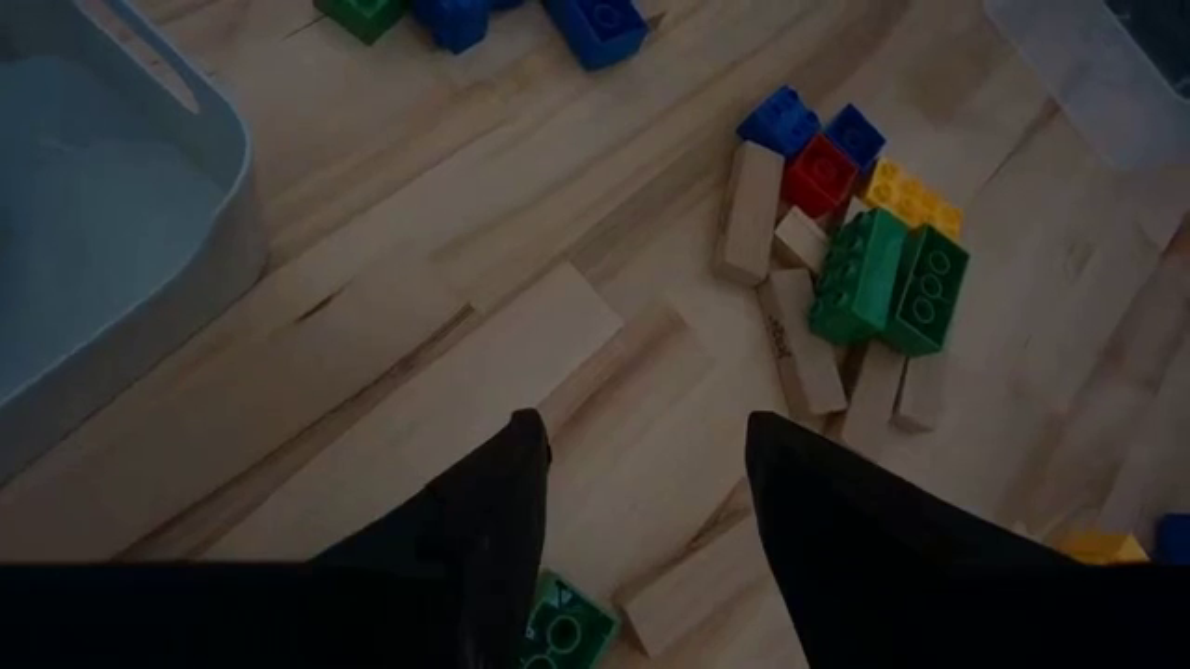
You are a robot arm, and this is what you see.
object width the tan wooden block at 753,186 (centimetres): 2.8
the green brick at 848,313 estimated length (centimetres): 6.9
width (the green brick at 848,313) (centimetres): 3.4
